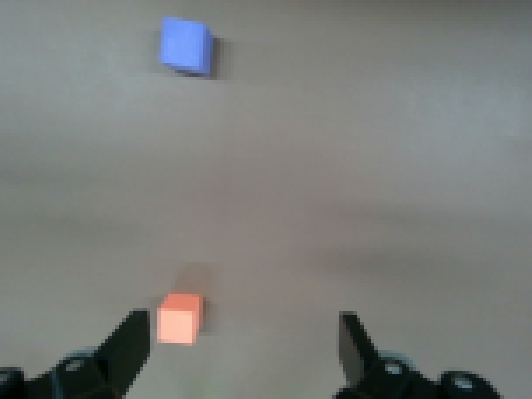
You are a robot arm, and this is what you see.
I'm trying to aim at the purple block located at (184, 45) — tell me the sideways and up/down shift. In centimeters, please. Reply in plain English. To face the purple block located at (184, 45) head-on, the hand should translate 10.5 centimetres to the left and 24.6 centimetres up.
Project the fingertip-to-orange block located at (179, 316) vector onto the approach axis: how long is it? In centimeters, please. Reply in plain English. Along the gripper's pointing direction, the orange block located at (179, 316) lies ahead of the fingertips by 37.0 centimetres.
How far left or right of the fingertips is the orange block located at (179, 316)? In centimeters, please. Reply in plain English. To line the gripper up with the orange block located at (179, 316), it needs to move 13.7 centimetres to the left.
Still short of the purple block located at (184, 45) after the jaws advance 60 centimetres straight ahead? No.
